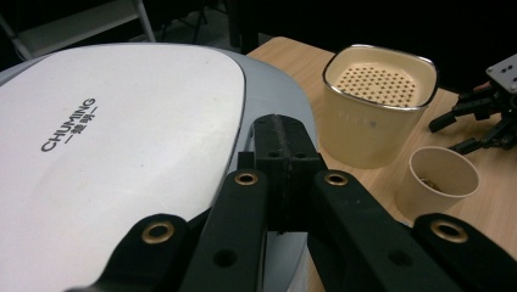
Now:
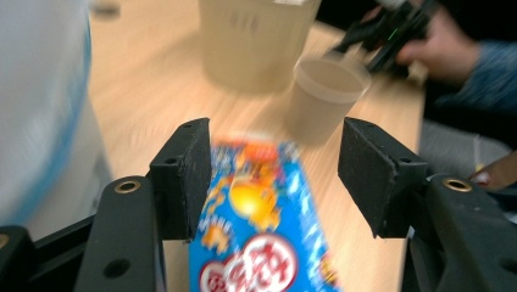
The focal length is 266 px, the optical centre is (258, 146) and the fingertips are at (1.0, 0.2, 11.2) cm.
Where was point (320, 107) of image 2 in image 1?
[431, 199]
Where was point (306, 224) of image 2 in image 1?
out of view
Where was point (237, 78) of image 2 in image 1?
[352, 157]
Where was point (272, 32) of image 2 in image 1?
[385, 129]
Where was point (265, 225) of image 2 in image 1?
out of view
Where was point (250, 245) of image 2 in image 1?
out of view
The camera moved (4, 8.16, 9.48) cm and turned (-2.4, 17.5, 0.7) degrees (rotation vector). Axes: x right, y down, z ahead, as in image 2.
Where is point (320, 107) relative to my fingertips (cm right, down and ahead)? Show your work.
Same point in image 1: (431, 199)
Lens distortion: small
Without the rotation = (431, 199) rotated by (2.4, -17.5, -0.7) degrees = (332, 180)
Disparity in y = 180 − 107 = 73 px
Pixels from centre = 180 − 146 = 34 px
Depth = (focal length × move down − pixels from centre × move ahead) / disparity = (266 × 8.16 − 34 × 9.48) / 73 = (2170.56 − 322.32) / 73 = 1848.24 / 73 = 25.3 cm
Right of the camera = (x − centre x) × depth / focal length = (320 − 258) × 25.3 / 266 = 5.9 cm
Down from the camera = (y − centre y) × depth / focal length = (107 − 146) × 25.3 / 266 = -3.7 cm
From the fingertips = (right, down, depth) − fingertips = (5.9, -3.7, 25.3) − (1.0, 0.2, 11.2) = (4.9, -3.9, 14.1) cm
Is that point where the fingertips would close? no
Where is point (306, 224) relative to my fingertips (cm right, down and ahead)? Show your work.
Same point in image 1: out of view, so can't triangulate
Estimated depth ≈ 22.5 cm
Right of the camera = (x − centre x) × depth / focal length = (306 − 258) × 22.5 / 266 = 4.1 cm
Down from the camera = (y − centre y) × depth / focal length = (224 − 146) × 22.5 / 266 = 6.6 cm
From the fingertips = (right, down, depth) − fingertips = (4.1, 6.6, 22.5) − (1.0, 0.2, 11.2) = (3.1, 6.4, 11.3) cm
Is that point where the fingertips would close? no
